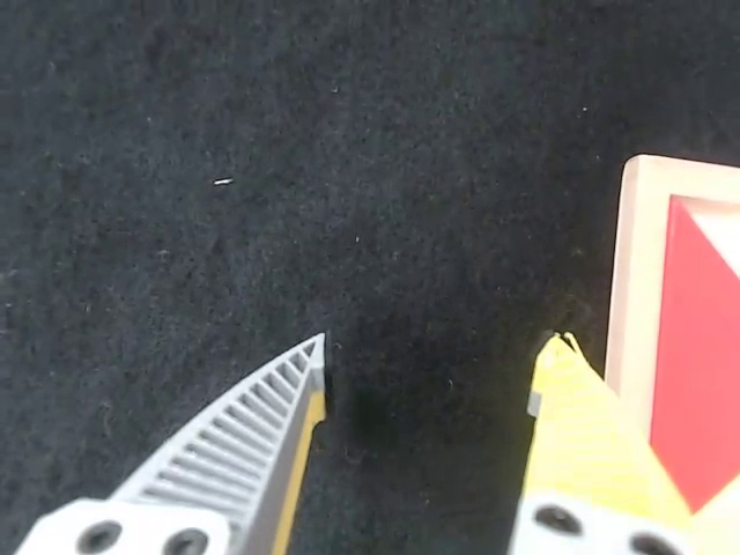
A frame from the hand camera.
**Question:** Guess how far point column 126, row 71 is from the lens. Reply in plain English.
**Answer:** Close to 0.147 m.

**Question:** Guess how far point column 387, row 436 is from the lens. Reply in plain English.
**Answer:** Close to 0.144 m.

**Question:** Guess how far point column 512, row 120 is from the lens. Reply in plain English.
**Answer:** Close to 0.151 m.

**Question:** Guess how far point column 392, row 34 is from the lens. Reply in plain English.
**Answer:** Close to 0.151 m.

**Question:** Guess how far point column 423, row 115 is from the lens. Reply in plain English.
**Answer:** Close to 0.150 m.

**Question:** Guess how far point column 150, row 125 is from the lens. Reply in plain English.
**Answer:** Close to 0.146 m.

